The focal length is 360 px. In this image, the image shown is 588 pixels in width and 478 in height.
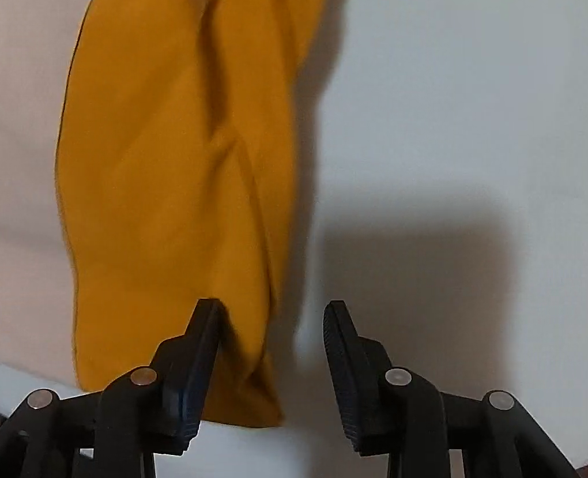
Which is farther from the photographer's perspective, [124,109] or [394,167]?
[394,167]

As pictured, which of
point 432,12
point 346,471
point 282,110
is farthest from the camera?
point 346,471

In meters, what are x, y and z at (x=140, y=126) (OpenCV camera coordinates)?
(-0.056, -0.041, 0.119)

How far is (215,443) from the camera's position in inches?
6.43

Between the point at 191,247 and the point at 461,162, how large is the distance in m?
0.123

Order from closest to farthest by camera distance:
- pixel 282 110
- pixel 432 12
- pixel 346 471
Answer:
pixel 282 110 < pixel 432 12 < pixel 346 471

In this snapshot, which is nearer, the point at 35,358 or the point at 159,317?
the point at 159,317

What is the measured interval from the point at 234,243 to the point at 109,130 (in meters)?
0.066

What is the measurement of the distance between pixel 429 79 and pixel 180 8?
0.110 meters

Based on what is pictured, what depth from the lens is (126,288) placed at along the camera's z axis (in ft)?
0.457

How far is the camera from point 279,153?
0.119 meters

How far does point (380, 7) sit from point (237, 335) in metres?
0.154

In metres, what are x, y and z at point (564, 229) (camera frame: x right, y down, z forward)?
(0.145, -0.002, 0.150)

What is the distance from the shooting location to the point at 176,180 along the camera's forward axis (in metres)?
0.120

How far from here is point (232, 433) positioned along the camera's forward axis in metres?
0.163

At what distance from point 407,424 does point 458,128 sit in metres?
0.130

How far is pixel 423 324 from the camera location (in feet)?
0.512

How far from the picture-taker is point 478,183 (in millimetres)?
151

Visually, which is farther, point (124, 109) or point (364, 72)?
point (364, 72)

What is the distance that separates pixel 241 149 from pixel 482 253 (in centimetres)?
11.9

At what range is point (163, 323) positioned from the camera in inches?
5.41

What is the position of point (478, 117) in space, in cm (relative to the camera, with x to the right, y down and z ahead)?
(8.8, -5.5, 14.4)

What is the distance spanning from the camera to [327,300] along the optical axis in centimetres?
15.4
